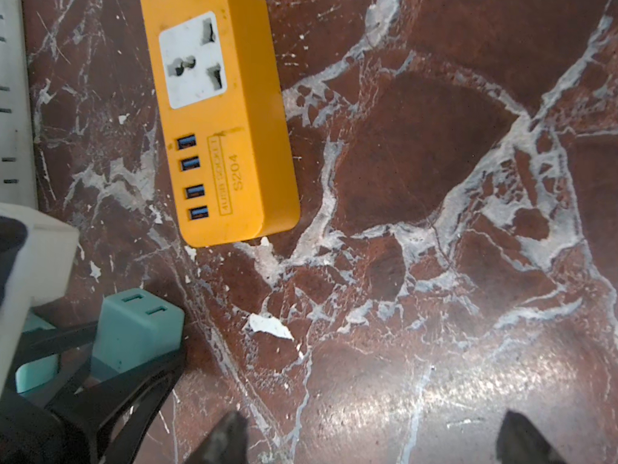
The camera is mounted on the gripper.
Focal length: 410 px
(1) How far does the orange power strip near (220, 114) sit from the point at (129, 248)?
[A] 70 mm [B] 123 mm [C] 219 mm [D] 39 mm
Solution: B
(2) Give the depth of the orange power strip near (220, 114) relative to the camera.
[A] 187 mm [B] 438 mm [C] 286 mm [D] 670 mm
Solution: A
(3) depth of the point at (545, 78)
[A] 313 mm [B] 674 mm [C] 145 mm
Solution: C
